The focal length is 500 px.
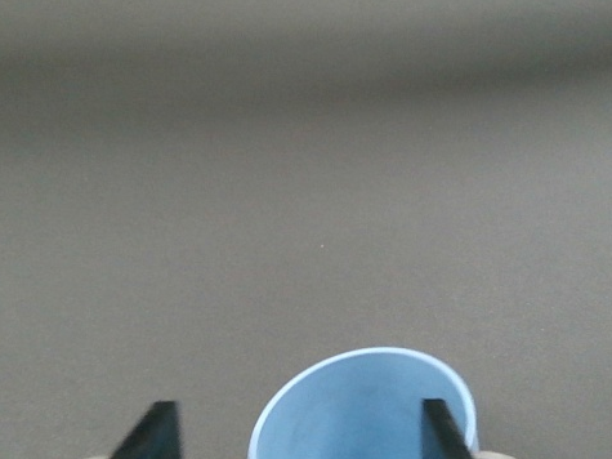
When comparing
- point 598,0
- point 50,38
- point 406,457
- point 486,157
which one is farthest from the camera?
point 598,0

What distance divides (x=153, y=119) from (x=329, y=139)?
12.8cm

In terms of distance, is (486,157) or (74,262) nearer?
(74,262)

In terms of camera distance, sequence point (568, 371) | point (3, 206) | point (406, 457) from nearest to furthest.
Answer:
point (406, 457), point (568, 371), point (3, 206)

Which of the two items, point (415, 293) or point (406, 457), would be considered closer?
point (406, 457)

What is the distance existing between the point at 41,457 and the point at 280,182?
8.20 inches

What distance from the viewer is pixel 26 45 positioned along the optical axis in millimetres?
400

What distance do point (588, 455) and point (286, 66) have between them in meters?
0.346

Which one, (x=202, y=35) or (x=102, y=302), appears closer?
(x=102, y=302)

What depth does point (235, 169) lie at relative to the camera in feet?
1.150

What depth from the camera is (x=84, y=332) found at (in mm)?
277

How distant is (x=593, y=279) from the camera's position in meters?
0.324

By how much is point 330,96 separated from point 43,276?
0.793 ft

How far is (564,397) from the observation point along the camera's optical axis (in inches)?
10.89

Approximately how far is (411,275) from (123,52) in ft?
0.938

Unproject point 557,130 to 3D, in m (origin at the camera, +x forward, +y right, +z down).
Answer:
(0.403, 0.208, -0.081)

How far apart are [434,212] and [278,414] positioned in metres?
0.204

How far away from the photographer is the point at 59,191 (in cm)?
32.7

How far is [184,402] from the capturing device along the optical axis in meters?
0.260

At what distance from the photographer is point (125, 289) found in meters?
0.293

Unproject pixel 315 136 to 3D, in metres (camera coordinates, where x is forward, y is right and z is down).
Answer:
(0.375, 0.007, -0.069)

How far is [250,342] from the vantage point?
0.281m

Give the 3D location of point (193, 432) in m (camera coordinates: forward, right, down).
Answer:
(0.252, -0.057, 0.103)
